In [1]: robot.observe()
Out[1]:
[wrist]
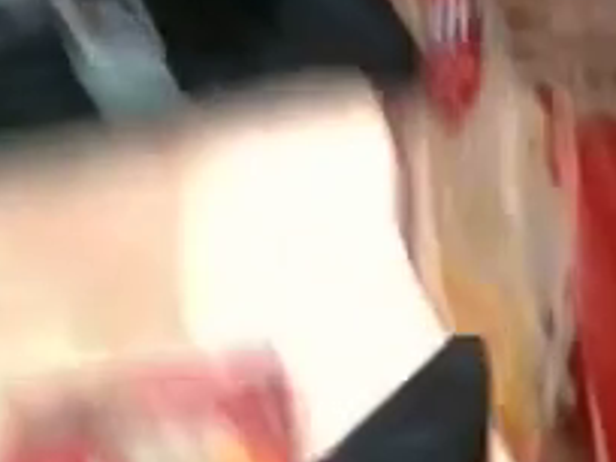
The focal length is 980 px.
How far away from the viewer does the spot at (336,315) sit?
Roughly 0.433 meters.

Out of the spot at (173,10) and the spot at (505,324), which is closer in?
The spot at (505,324).

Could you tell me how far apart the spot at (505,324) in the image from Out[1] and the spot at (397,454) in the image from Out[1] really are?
Roughly 0.026 meters.

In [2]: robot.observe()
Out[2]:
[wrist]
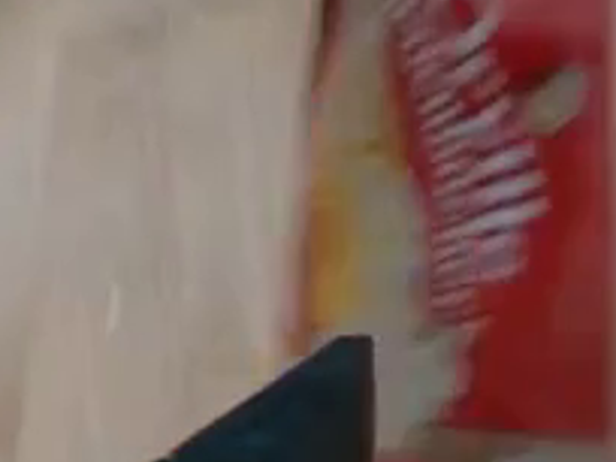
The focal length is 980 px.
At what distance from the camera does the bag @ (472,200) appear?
Roughly 0.166 meters.

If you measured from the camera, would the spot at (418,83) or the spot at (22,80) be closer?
The spot at (418,83).

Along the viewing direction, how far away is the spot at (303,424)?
Roughly 0.082 meters.

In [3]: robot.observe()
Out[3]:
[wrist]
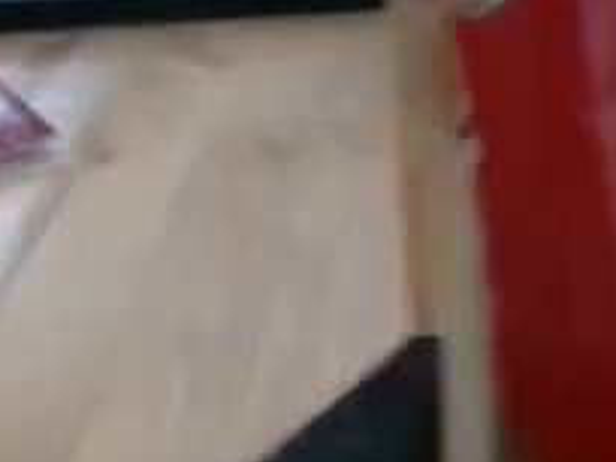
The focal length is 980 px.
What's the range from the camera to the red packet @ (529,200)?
Roughly 0.078 meters.

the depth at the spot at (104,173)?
Roughly 0.421 meters.

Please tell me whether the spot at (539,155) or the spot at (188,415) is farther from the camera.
The spot at (188,415).

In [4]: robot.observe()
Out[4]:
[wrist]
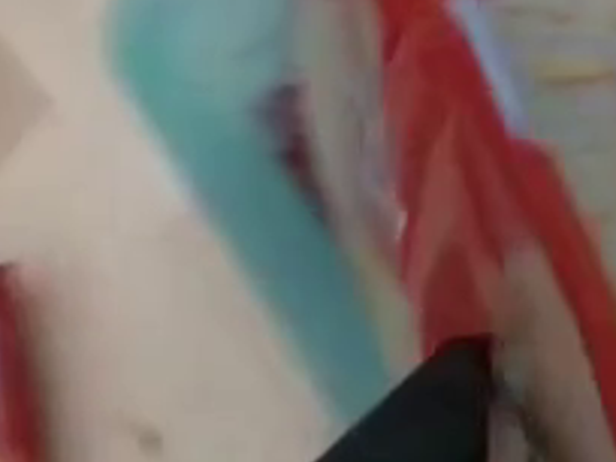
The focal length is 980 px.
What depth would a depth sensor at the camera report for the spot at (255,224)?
Roughly 0.266 meters.

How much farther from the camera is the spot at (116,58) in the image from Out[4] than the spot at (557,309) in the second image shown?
0.138 meters.

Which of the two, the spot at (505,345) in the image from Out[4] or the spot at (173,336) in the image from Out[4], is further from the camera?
The spot at (173,336) in the image from Out[4].

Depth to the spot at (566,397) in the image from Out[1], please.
Roughly 0.083 meters.

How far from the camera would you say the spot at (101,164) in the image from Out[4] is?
Roughly 0.286 meters.

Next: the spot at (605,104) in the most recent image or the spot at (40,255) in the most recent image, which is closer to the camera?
The spot at (605,104) in the most recent image.

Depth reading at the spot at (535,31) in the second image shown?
Roughly 0.152 meters.

